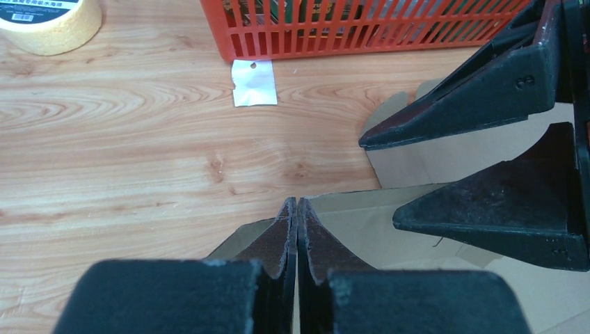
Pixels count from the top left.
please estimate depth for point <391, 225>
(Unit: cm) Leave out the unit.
18.3
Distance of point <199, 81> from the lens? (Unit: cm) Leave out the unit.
36.3
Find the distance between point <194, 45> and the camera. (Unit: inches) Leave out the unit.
15.0
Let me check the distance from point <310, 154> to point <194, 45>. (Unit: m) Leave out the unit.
0.207
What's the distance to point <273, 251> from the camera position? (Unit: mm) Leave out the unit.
83
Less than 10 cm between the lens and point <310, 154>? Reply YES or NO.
NO
